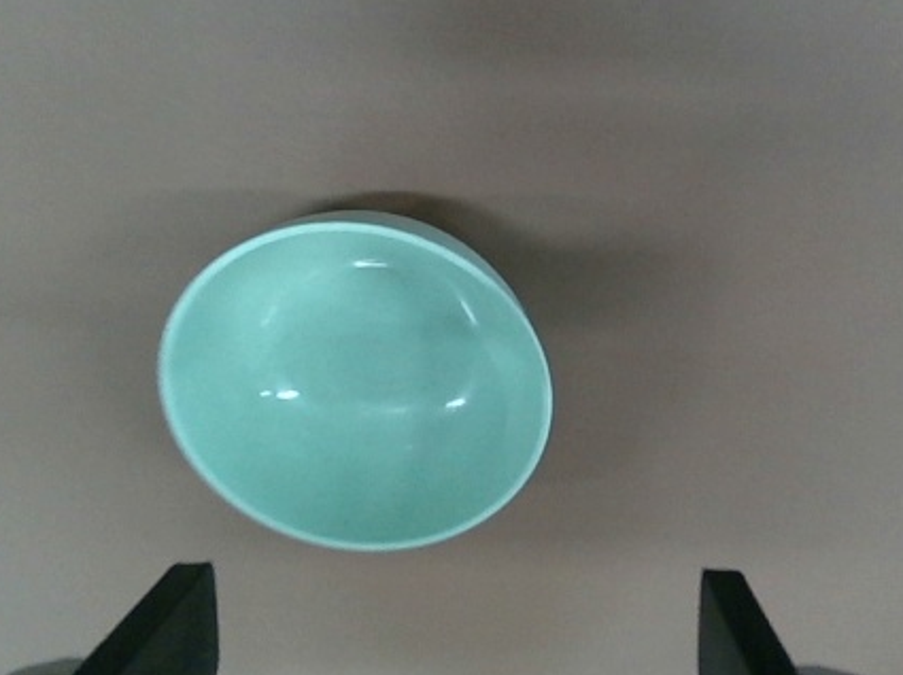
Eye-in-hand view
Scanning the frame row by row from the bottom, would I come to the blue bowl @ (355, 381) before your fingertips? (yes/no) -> No.
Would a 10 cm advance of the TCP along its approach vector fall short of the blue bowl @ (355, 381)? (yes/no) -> yes
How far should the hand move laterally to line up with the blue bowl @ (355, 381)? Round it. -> Should be 0.05 m left.
